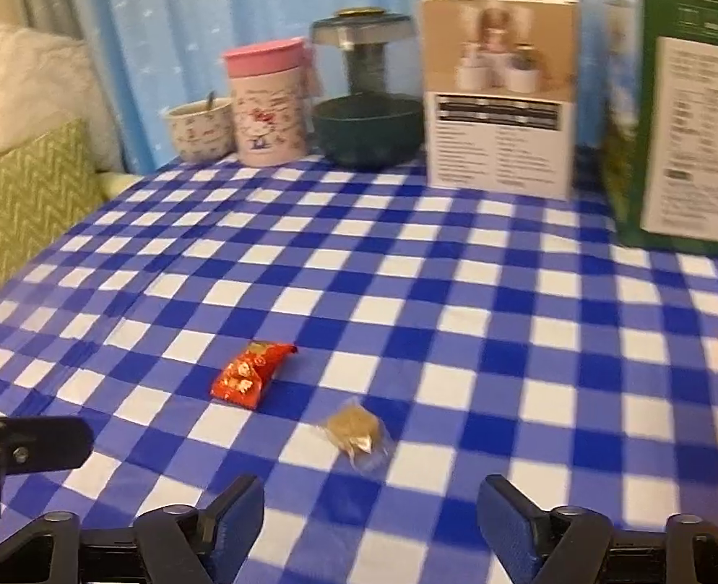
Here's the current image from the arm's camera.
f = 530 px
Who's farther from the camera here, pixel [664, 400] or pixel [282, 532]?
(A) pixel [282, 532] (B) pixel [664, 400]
B
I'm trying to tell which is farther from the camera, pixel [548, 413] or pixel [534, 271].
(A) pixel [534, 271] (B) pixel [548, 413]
A
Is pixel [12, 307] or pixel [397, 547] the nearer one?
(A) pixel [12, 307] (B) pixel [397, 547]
B
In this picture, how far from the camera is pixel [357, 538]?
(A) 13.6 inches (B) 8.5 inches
B
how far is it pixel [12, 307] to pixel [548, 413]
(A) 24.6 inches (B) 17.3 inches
B
